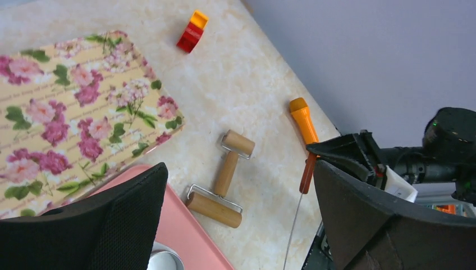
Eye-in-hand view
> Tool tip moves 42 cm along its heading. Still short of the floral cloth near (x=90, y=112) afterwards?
No.
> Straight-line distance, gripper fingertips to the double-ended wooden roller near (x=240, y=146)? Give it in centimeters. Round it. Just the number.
35
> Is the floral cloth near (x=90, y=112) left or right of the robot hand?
left
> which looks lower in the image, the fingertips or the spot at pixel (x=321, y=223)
The spot at pixel (x=321, y=223).
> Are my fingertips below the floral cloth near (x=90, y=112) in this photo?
Yes.
